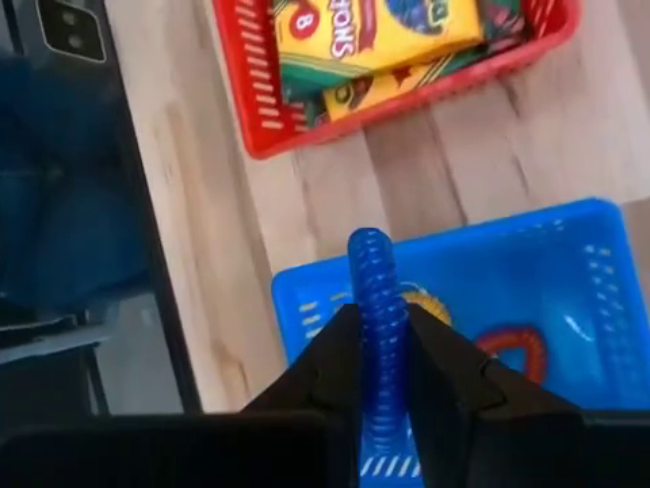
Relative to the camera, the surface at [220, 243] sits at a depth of 12.4 inches.
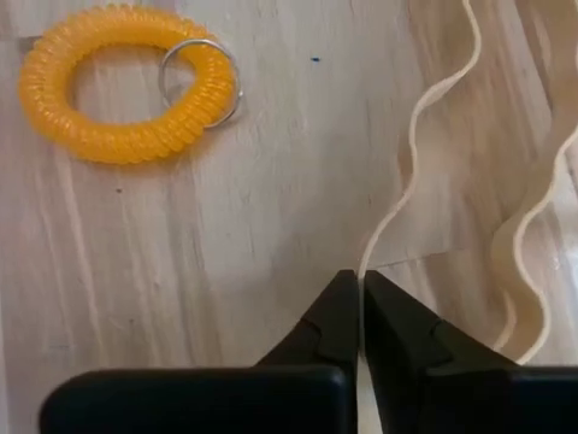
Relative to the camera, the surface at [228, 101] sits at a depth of 4.7 inches.
